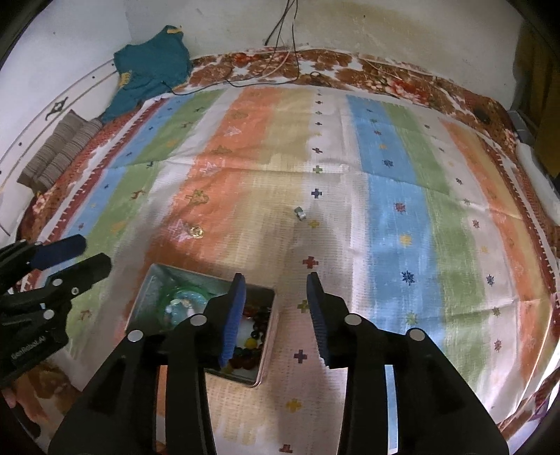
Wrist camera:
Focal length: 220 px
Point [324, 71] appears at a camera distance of 622 mm.
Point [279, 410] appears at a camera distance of 158 mm.
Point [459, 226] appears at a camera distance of 279 mm.
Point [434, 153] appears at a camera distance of 386 mm.
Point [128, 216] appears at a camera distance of 308 mm.
